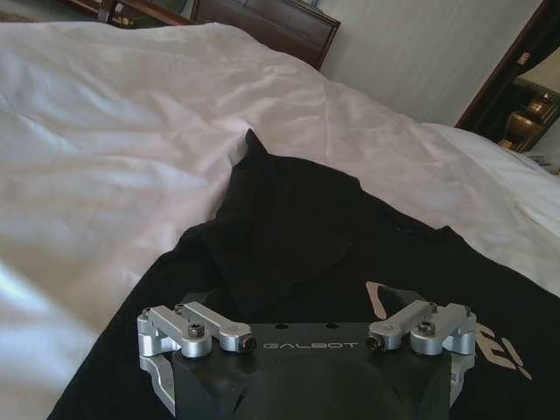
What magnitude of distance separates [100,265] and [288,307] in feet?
0.43

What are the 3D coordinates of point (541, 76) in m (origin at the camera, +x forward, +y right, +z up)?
(2.026, 1.537, 0.812)

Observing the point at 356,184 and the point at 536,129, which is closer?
the point at 356,184

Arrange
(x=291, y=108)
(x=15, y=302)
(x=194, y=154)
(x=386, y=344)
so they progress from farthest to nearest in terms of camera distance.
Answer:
(x=291, y=108) → (x=194, y=154) → (x=15, y=302) → (x=386, y=344)

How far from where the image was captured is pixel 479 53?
3101mm

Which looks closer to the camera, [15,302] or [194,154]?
[15,302]

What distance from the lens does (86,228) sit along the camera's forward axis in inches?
9.47

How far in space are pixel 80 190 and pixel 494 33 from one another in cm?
376.4

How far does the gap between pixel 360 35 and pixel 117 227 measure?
3.37 m

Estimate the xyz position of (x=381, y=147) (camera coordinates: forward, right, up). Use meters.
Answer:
(0.791, 0.231, 0.153)

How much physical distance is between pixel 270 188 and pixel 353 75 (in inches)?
127.46

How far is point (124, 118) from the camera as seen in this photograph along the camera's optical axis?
398 mm

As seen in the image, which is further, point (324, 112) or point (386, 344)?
point (324, 112)

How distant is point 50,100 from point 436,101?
358.4 cm

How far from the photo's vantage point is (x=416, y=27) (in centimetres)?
303.1

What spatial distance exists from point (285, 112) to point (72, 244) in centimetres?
52.5

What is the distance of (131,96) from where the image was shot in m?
0.44

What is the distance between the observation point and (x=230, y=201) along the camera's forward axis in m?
0.30

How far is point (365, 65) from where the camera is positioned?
3.20 meters

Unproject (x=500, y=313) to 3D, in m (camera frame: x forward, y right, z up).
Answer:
(0.390, 0.251, -0.114)

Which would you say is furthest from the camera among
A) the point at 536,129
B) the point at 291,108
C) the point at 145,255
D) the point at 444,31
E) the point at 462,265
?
the point at 444,31

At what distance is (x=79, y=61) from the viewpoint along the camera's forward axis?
411 mm

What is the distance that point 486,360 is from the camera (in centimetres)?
30.3
